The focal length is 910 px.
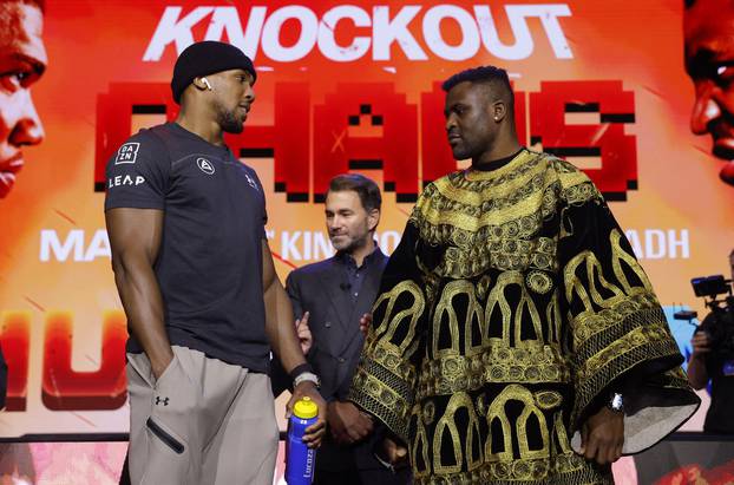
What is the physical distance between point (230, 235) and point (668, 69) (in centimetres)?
357

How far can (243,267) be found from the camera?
2.20 metres

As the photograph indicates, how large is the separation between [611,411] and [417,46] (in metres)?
3.29

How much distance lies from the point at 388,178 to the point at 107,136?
1564 mm

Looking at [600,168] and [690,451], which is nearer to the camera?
[690,451]

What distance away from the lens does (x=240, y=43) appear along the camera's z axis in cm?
504

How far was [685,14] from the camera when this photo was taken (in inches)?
198

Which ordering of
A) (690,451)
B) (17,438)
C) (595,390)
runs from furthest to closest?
(17,438) > (690,451) > (595,390)

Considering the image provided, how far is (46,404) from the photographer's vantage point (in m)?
4.76

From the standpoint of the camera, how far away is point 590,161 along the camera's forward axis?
4977 mm

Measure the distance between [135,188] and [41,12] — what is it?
11.4ft

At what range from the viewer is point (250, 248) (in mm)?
2240

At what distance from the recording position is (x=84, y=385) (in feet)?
15.7

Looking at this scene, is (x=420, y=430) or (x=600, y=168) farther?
(x=600, y=168)

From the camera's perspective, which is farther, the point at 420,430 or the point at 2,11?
the point at 2,11

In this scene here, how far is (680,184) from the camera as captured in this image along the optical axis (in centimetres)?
488

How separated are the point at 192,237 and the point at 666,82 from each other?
363 cm

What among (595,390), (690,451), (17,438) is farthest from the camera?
(17,438)

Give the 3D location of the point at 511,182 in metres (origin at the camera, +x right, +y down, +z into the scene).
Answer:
(0.37, -0.15, 2.32)

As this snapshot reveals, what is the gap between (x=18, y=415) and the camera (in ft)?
15.5

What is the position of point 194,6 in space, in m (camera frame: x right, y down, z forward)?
(-0.97, -1.33, 5.11)

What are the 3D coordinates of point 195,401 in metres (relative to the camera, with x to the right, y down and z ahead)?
(-0.38, 0.35, 2.01)

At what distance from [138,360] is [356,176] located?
5.39 feet
